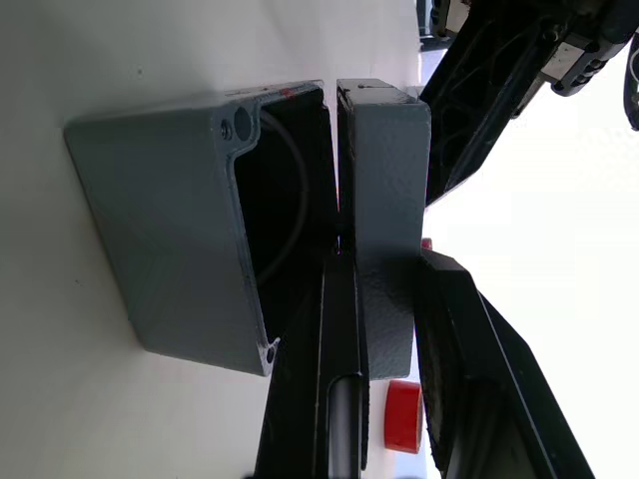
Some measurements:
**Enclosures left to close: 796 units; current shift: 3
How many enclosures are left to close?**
There are 796 units left to close.

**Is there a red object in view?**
Yes, there is a red object near the bottom, behind the gripper.

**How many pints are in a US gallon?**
8 pints

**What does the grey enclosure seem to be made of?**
Painted metal

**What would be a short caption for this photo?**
Robot gripper holding the lid of a grey enclosure

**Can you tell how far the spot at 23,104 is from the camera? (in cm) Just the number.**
7.7

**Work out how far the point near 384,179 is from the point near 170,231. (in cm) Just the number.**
5.0

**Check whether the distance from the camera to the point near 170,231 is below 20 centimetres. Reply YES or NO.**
YES

